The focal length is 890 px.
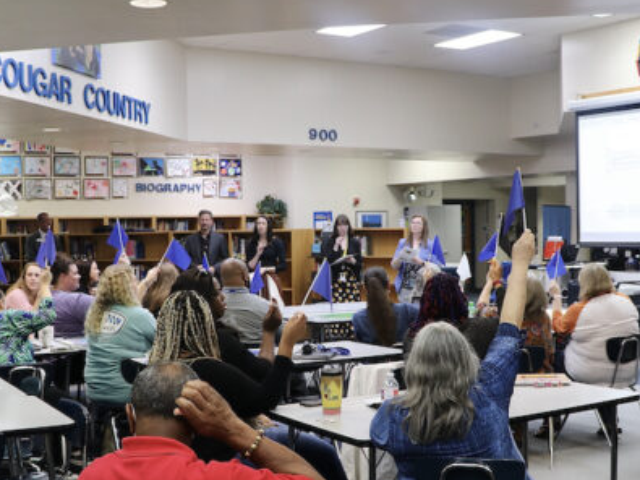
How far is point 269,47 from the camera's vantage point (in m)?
12.5

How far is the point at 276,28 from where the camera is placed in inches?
207

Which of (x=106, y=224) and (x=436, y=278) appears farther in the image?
(x=106, y=224)

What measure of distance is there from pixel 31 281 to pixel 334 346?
2.60 m

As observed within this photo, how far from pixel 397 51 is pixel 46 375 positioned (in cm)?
844

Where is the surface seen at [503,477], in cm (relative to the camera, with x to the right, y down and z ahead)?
(65, 85, 317)

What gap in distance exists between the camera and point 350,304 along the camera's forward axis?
10.1 meters

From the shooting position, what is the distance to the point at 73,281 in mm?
7603

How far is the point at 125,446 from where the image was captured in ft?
7.23

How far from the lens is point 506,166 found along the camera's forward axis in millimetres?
15784

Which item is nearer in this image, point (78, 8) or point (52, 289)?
point (78, 8)

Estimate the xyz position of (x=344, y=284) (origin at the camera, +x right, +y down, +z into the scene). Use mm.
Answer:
(303, 561, 11203)

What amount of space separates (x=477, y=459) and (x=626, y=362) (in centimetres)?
371

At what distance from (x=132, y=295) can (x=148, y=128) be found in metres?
5.23

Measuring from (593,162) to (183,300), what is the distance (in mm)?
8687

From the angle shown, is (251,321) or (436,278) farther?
(251,321)

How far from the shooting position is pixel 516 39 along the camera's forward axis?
12216 millimetres

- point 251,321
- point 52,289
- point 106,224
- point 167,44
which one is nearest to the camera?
point 251,321

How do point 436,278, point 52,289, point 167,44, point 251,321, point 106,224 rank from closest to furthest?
1. point 436,278
2. point 251,321
3. point 52,289
4. point 167,44
5. point 106,224

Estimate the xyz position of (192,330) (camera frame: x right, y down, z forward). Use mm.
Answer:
(-554, 389, 3848)

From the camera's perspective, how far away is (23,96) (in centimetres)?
797

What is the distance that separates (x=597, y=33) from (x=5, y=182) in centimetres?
919

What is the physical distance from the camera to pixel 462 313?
4335 mm
